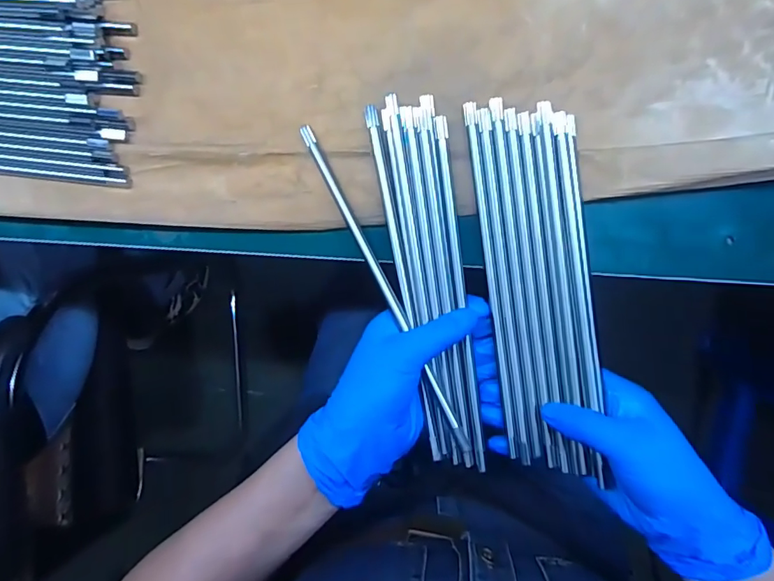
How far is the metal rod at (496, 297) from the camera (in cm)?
32.5
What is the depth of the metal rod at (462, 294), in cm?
32.4
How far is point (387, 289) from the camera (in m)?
0.317
